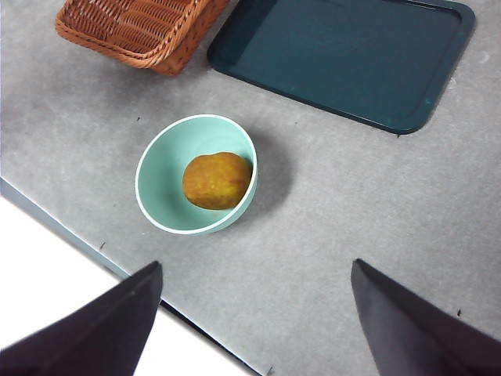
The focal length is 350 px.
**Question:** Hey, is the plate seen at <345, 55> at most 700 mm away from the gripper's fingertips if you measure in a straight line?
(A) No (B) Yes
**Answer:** B

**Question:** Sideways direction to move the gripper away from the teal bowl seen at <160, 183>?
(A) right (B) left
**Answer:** A

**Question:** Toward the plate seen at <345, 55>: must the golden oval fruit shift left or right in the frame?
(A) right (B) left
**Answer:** A

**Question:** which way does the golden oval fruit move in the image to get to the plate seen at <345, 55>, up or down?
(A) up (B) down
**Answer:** A

